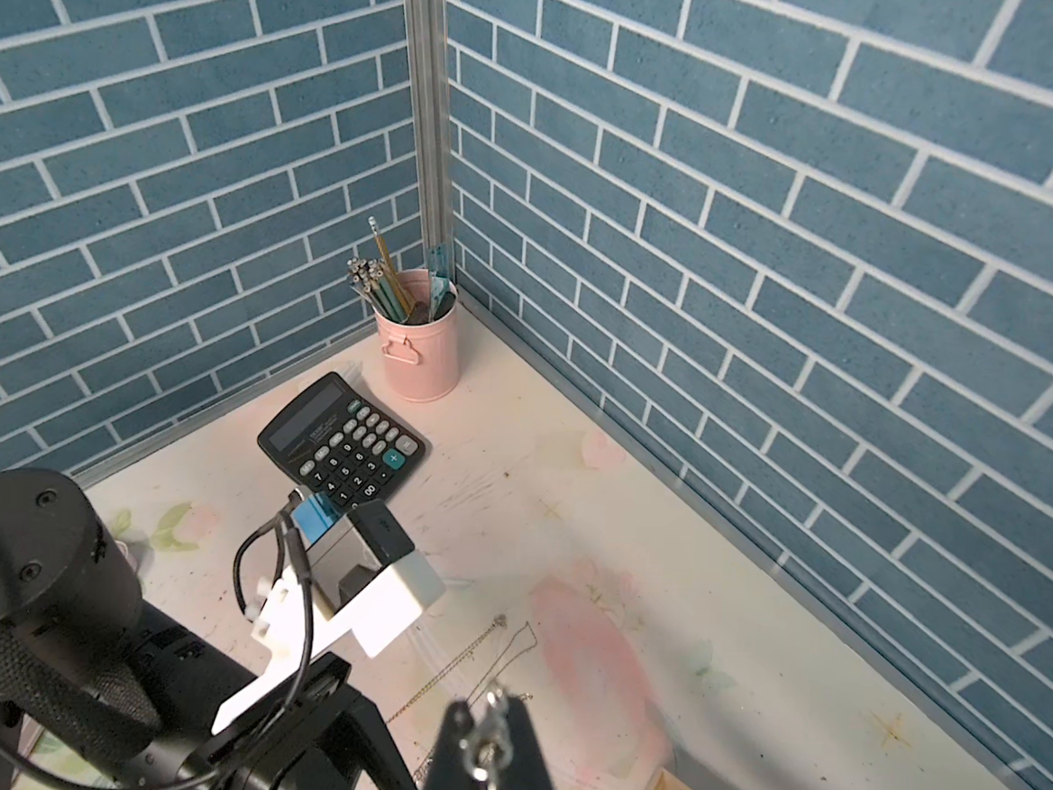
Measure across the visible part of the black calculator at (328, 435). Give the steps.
Physical span: about 15.1 cm
Edge pixels: (287, 405), (396, 487)
Span in pixels = sqrt((396 - 287)^2 + (487 - 405)^2) = 136 px
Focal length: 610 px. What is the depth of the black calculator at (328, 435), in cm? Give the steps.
Depth = focal length * physical span / span in pixels = 610 * 15.1 / 136 = 67.7 cm
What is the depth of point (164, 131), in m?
0.569
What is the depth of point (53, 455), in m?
0.685
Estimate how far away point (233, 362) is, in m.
0.771
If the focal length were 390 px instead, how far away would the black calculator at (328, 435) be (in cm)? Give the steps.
Depth = focal length * physical span / span in pixels = 390 * 15.1 / 136 = 43.3 cm
